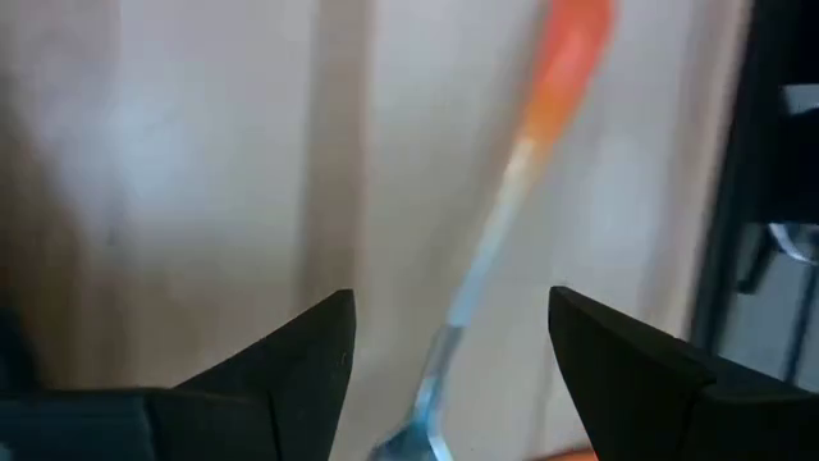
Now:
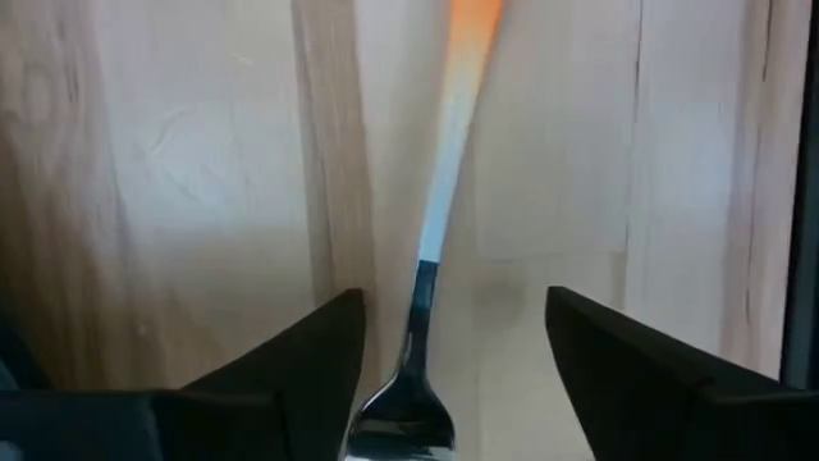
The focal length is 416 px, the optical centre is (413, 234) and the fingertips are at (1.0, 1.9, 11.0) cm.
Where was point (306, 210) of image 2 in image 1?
[299, 221]
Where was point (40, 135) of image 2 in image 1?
[42, 102]
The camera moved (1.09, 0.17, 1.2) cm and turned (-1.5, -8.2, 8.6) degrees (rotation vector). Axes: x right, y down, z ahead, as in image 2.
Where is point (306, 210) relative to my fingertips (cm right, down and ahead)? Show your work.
In image 1: (299, 221)
Lens distortion: small
Corrected for the turn = (299, 221) rotated by (1.5, 8.2, -8.6) degrees = (359, 223)
Shift in x = 359 - 306 = 53 px
Pixels from centre = 359 - 413 = -54 px
Depth = (focal length * move right - pixels from centre * move ahead) / shift = (416 * 1.09 - (-54) * 1.2) / 53 = (453.44 - (-64.8)) / 53 = 518.24 / 53 = 9.8 cm
Right of the camera = (x - centre x) * depth / focal length = (306 - 413) * 9.8 / 416 = -2.5 cm
Down from the camera = (y - centre y) * depth / focal length = (210 - 234) * 9.8 / 416 = -0.6 cm
From the fingertips = (right, down, depth) - fingertips = (-2.5, -0.6, 9.8) - (1.0, 1.9, 11.0) = (-3.5, -2.5, -1.2) cm
Is that point where the fingertips would close? no
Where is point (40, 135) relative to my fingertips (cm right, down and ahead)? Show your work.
In image 1: (42, 102)
Lens distortion: small
Corrected for the turn = (42, 102) rotated by (1.5, 8.2, -8.6) degrees = (121, 152)
Shift in x = 121 - 40 = 81 px
Pixels from centre = 121 - 413 = -292 px
Depth = (focal length * move right - pixels from centre * move ahead) / shift = (416 * 1.09 - (-292) * 1.2) / 81 = (453.44 - (-350.4)) / 81 = 803.84 / 81 = 9.9 cm
Right of the camera = (x - centre x) * depth / focal length = (40 - 413) * 9.9 / 416 = -8.9 cm
Down from the camera = (y - centre y) * depth / focal length = (135 - 234) * 9.9 / 416 = -2.4 cm
From the fingertips = (right, down, depth) - fingertips = (-8.9, -2.4, 9.9) - (1.0, 1.9, 11.0) = (-9.9, -4.3, -1.1) cm
Is that point where the fingertips would close? no
